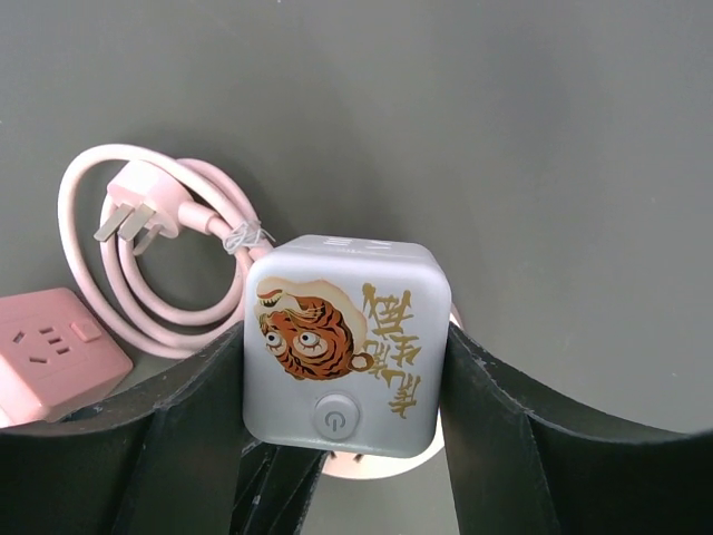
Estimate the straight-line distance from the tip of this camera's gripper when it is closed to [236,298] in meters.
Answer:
0.093

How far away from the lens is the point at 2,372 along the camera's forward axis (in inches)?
7.15

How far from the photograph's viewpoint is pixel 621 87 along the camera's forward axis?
7.42 inches

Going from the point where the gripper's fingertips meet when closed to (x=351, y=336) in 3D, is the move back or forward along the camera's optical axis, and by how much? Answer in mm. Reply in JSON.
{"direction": "back", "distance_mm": 28}

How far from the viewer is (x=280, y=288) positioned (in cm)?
12.1

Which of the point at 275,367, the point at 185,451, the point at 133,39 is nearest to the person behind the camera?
the point at 185,451

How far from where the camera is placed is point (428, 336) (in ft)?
0.393

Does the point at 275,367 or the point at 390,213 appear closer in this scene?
the point at 275,367

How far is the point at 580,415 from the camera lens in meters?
0.075

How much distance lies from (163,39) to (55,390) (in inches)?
6.89

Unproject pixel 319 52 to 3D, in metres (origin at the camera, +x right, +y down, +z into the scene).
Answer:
(-0.018, -0.104, 0.207)

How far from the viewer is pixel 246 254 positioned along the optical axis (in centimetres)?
20.4

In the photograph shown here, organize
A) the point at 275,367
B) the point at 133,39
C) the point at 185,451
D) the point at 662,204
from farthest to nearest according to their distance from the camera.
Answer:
the point at 133,39 → the point at 662,204 → the point at 275,367 → the point at 185,451

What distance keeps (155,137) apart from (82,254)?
0.076m

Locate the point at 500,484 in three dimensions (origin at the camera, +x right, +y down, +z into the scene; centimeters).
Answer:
(2.8, 4.1, 8.3)

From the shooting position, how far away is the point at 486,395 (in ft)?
0.302

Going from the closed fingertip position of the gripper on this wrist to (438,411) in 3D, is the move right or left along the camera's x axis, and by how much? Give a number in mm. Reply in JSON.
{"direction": "right", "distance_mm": 28}

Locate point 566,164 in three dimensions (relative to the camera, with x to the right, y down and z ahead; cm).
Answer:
(9.4, -4.8, 19.5)

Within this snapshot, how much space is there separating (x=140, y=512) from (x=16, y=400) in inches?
6.34

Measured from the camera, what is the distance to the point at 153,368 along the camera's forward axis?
236 mm

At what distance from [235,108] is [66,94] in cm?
9.6

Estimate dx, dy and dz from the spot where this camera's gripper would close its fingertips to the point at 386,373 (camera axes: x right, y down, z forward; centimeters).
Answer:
(1.2, 0.8, -2.7)

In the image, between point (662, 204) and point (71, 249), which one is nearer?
point (662, 204)

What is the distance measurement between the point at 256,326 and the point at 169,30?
178 mm

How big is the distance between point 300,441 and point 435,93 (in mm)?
160

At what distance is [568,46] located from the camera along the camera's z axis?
0.190 meters
